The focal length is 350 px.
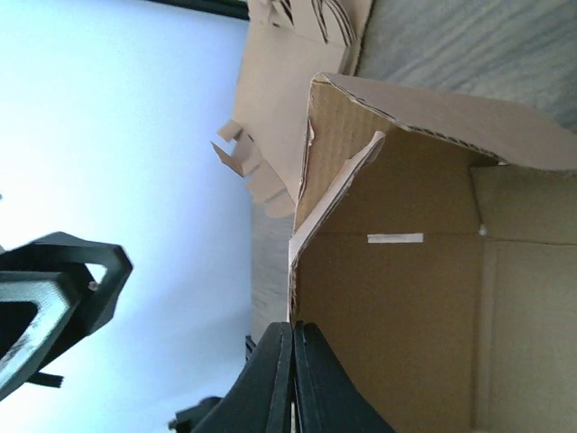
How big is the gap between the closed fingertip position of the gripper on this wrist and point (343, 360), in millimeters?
66

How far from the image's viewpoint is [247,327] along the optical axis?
764 millimetres

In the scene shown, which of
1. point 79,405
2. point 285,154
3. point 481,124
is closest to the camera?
point 481,124

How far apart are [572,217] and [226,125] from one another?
1.906ft

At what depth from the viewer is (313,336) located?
0.083 m

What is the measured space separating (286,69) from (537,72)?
34.1cm

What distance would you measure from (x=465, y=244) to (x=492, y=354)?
0.187ft

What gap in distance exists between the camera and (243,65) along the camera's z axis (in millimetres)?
603

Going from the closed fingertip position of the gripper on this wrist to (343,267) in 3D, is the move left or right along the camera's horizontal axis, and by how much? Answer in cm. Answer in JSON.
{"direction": "right", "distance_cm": 2.2}

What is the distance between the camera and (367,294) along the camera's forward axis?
153mm

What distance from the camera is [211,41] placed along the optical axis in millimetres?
771

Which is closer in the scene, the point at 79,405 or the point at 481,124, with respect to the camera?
the point at 481,124

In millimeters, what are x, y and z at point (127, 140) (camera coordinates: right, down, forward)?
(-320, -153, 703)

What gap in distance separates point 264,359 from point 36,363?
0.496ft

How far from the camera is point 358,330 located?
0.152 m

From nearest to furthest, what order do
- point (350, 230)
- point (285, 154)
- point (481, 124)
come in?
point (481, 124) < point (350, 230) < point (285, 154)

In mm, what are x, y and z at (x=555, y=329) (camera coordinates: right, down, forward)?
(116, 49, 150)

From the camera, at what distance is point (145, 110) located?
71.7 cm

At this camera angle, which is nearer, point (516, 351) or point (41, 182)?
point (516, 351)

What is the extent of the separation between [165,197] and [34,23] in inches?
15.75

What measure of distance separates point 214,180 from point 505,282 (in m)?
0.654

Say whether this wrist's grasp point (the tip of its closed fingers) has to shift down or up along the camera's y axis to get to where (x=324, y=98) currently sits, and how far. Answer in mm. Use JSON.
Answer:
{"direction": "up", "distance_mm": 77}

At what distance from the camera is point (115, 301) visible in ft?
0.639

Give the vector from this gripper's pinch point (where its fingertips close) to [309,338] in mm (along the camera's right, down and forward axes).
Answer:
(4, -6, -14)

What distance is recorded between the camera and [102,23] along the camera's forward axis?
2.287ft

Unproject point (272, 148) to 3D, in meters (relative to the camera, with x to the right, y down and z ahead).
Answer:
(-0.020, -0.096, 0.499)

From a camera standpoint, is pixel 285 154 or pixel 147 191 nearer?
pixel 285 154
